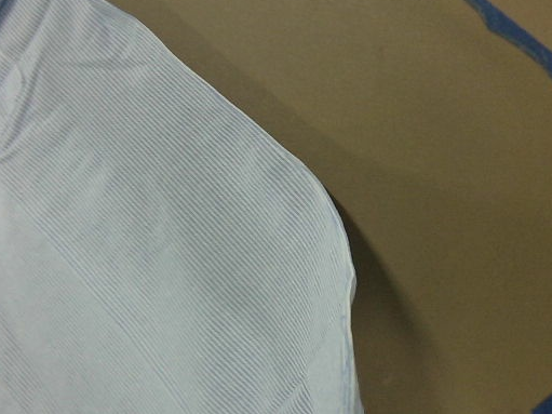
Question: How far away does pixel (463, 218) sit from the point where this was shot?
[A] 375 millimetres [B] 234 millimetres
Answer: B

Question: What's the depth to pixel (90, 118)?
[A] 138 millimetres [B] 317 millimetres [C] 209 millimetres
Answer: B

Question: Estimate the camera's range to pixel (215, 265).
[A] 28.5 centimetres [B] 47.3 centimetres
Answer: A

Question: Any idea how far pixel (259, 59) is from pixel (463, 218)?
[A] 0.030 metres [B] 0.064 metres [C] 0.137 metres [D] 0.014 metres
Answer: C

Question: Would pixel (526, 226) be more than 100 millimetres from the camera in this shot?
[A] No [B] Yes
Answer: B

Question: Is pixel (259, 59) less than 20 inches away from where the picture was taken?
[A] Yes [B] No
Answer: A

